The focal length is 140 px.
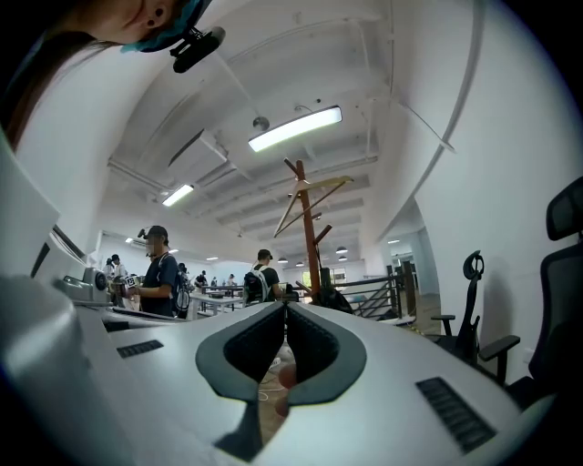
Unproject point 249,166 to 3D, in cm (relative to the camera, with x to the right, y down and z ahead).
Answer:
(-86.6, -140.8, 264.8)

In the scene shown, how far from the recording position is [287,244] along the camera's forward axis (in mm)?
5363

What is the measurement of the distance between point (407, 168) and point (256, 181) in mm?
2983

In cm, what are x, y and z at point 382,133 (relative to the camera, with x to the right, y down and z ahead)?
(167.2, -182.8, 190.5)

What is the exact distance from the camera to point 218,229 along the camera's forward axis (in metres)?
4.611

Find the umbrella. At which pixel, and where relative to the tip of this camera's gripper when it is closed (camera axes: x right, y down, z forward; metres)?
(332, 298), offset (0.128, 0.132, 0.255)

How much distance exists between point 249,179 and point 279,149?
103.1 centimetres

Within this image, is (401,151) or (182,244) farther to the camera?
(182,244)

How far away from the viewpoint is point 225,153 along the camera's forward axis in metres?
1.767

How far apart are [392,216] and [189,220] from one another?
5702 mm

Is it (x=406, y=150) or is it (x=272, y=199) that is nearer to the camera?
(x=406, y=150)

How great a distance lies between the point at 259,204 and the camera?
13.371 feet

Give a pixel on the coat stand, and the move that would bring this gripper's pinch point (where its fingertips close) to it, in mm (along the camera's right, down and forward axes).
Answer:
(311, 237), offset (81, -39, 383)

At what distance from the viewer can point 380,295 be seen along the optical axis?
2971 mm

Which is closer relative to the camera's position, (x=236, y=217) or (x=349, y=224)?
(x=236, y=217)

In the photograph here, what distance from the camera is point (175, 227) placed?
3538mm

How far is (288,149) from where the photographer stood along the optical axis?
2.411m

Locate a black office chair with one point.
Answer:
[468, 318]

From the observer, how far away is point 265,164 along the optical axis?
268.7cm

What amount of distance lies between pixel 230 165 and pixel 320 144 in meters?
1.719
